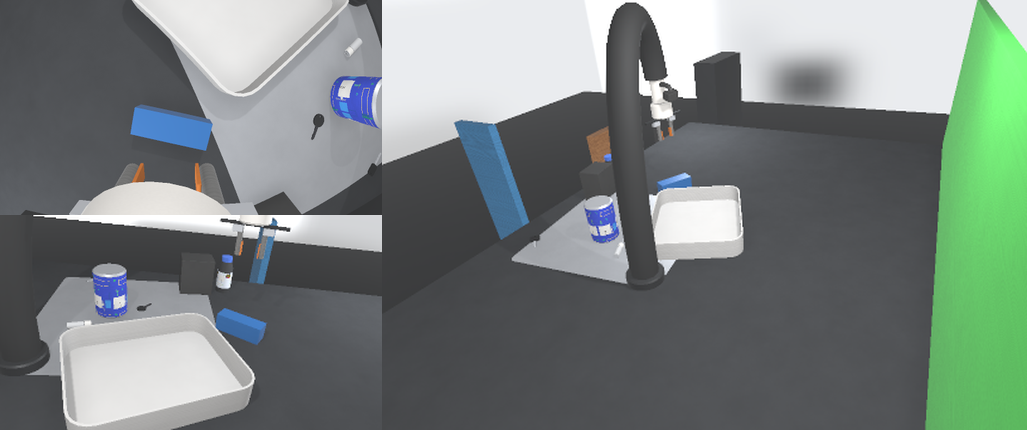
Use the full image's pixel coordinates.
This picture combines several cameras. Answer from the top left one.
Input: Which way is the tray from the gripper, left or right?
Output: right
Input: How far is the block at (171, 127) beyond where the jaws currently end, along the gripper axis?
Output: 14.4 centimeters
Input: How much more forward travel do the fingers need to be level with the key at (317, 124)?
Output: 17.5 centimeters
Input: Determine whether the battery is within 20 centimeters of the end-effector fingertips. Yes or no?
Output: no
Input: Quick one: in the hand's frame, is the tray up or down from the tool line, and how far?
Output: 15.9 centimeters up
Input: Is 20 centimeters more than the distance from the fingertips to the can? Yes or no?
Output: no
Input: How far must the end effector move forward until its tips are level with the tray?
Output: 18.7 centimeters
